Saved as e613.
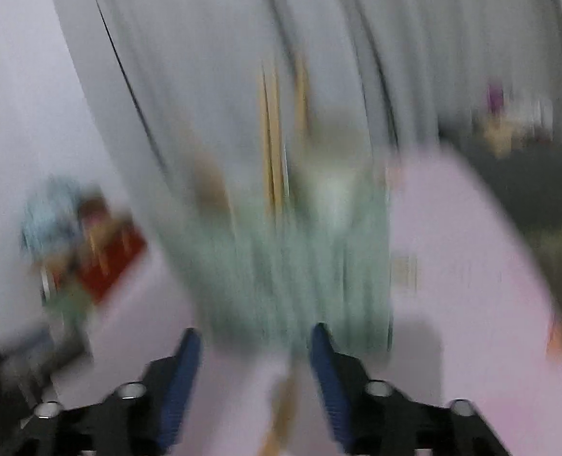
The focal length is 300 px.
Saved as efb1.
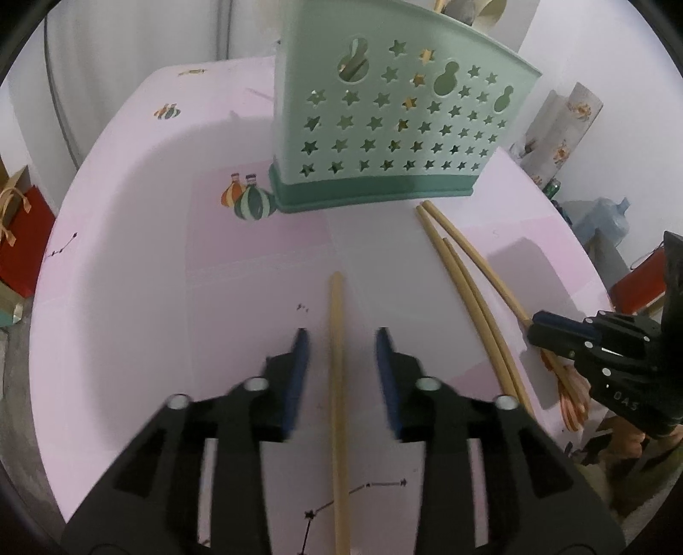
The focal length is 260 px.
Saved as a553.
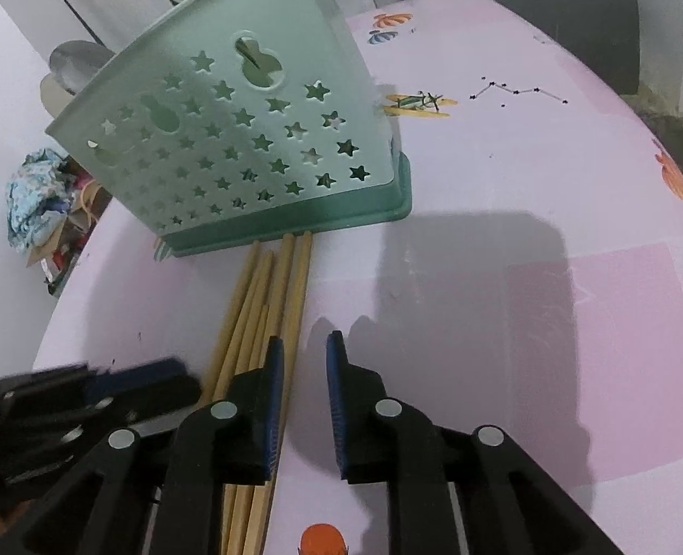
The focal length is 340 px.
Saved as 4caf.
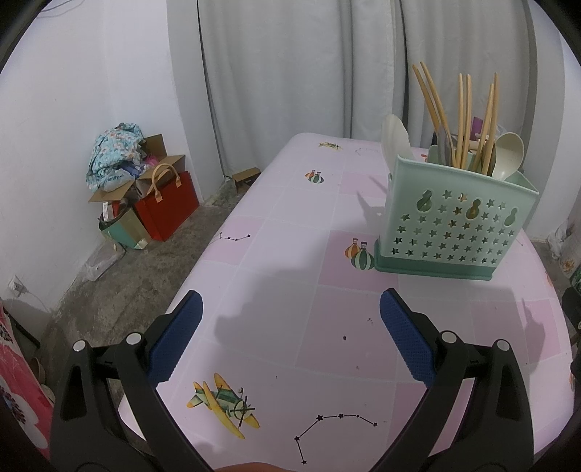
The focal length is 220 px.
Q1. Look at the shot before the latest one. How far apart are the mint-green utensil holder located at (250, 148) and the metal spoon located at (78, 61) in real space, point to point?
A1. 11.9 cm

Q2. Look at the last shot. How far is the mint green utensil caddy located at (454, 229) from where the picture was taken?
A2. 19.0 cm

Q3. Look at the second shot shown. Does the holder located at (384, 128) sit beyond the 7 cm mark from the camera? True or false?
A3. true

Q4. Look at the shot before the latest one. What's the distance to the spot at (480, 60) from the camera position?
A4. 23.7 cm

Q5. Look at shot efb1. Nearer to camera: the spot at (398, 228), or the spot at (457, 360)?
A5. the spot at (457, 360)

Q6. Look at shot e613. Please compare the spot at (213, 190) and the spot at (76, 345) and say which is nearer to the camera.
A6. the spot at (76, 345)

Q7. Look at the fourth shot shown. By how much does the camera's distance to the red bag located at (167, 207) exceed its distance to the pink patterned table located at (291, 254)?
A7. 76.1 cm

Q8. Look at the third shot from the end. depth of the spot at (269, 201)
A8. 17.6 cm

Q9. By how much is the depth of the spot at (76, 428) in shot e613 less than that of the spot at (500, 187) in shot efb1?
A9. 20.1 cm

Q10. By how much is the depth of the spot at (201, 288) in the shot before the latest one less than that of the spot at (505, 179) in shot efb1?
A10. 5.6 cm

